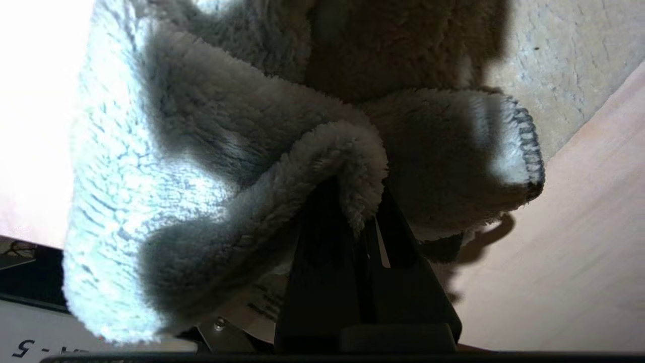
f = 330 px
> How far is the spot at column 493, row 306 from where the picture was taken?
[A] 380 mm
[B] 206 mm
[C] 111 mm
[B] 206 mm
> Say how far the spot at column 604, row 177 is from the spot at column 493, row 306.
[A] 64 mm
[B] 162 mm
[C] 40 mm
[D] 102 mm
[D] 102 mm
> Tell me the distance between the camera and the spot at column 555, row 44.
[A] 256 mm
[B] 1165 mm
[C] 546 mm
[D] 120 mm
[D] 120 mm
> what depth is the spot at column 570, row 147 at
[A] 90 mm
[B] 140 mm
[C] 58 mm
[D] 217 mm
[B] 140 mm
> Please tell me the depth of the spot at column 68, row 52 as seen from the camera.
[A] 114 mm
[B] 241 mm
[A] 114 mm
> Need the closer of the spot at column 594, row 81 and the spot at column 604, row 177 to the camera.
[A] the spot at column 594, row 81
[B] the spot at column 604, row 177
[A] the spot at column 594, row 81
